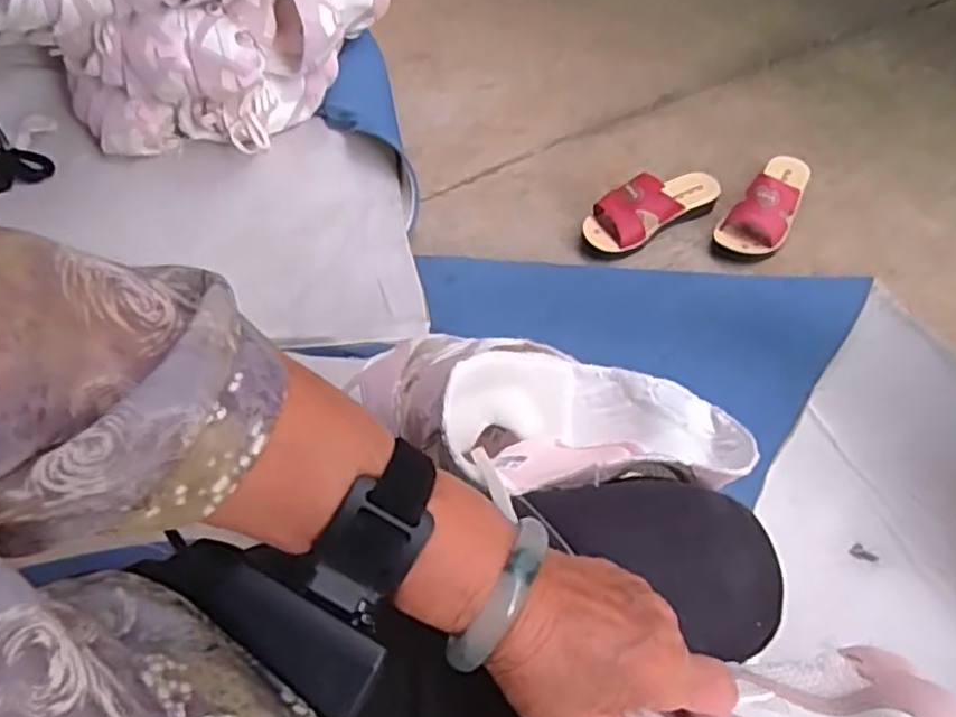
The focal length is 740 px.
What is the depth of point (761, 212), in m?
1.033
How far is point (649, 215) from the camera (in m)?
1.024
